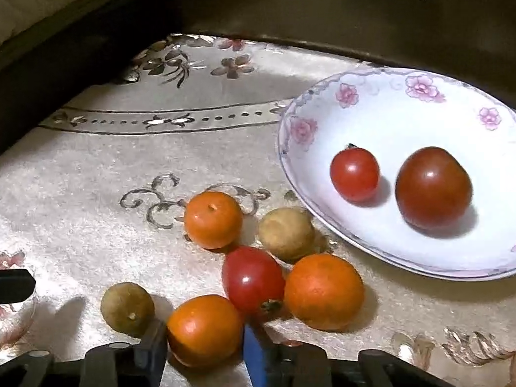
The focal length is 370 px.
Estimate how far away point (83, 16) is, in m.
0.334
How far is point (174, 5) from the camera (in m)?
0.353
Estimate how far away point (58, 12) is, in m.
0.309
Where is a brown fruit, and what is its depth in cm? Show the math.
Pixel: (128, 308)
Edge pixels: (111, 328), (145, 289)
Size in the image = √((145 − 111)² + (328 − 289)²) = 52 px
Physical size ≈ 2.5 cm
Depth = focal length × physical size ÷ size in the image = 370 × 2.5 ÷ 52 = 17.8 cm
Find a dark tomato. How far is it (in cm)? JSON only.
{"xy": [434, 187], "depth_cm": 14.9}
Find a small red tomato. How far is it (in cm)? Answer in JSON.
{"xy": [354, 173], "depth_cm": 18.0}
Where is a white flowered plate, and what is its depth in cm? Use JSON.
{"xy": [503, 124], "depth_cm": 18.1}
